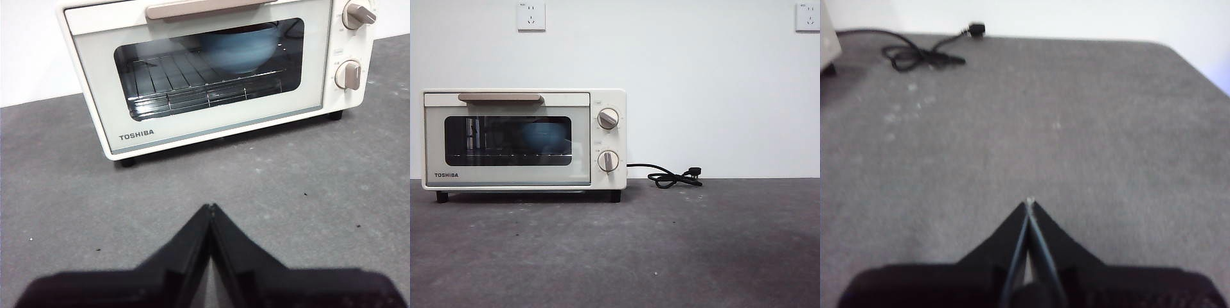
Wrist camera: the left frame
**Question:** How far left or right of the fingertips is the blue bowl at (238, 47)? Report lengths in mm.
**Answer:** Should be 33 millimetres to the right.

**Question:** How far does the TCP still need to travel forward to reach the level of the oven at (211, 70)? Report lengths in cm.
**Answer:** Roughly 25.7 centimetres ahead of the tips.

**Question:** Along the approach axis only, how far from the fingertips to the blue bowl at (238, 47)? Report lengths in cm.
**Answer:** I'd say 26.0 centimetres.

